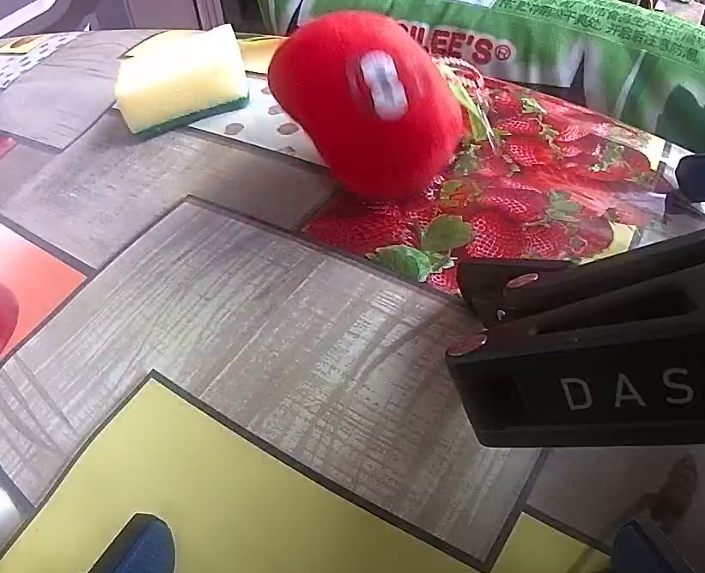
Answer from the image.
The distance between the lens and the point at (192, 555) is 4 inches.
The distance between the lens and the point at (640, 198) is 7 inches.
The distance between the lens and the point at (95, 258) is 7 inches.
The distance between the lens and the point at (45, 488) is 5 inches.
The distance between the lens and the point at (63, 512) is 5 inches.
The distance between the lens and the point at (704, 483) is 4 inches.
